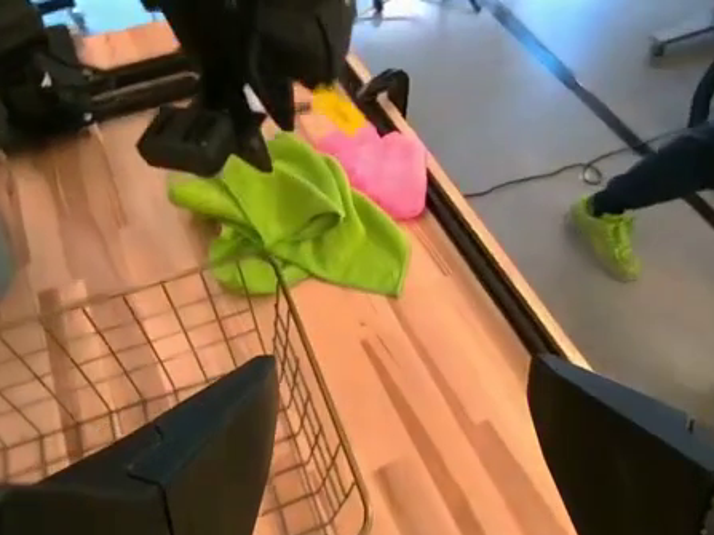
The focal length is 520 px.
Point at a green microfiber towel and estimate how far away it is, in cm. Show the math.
Position in the image: (293, 214)
Edges: (193, 212), (385, 214)
Size in pixels = √((385 − 193)² + (214 − 212)²) = 192 px
Physical size ≈ 19.4 cm
Distance = focal length × physical size ÷ size in pixels = 520 × 19.4 ÷ 192 = 52.5 cm
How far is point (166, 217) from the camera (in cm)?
56.2
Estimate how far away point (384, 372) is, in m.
0.477
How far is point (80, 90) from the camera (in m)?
0.609
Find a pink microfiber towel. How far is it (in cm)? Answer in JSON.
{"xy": [380, 160], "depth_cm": 56.7}
